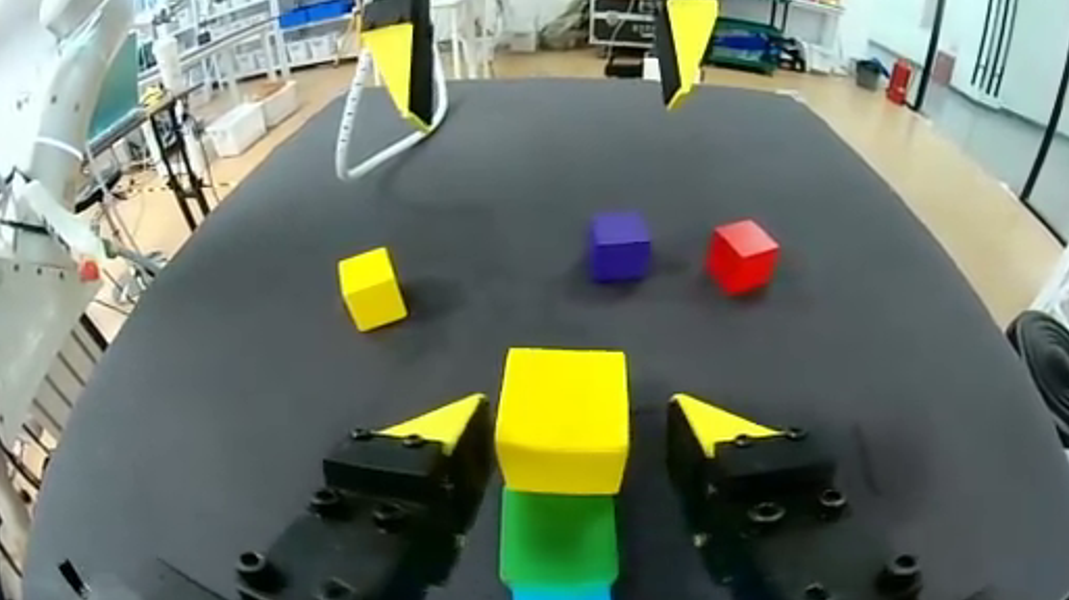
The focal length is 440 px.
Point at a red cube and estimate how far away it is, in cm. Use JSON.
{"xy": [740, 259], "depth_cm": 24.3}
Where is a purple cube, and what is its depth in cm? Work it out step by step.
Pixel: (619, 238)
Opposite edges: (619, 213), (619, 280)
Size in the image = 280 - 213 = 67 px
True size ≈ 4.0 cm
Depth = focal length * true size / size in the image = 440 * 4.0 / 67 = 26.3 cm
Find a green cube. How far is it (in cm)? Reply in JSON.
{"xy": [561, 538], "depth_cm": 10.2}
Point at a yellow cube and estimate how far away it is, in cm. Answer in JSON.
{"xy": [561, 436], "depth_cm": 9.3}
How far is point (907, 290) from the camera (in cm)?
26.0
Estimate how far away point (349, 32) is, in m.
3.542
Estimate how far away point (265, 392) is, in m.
0.177
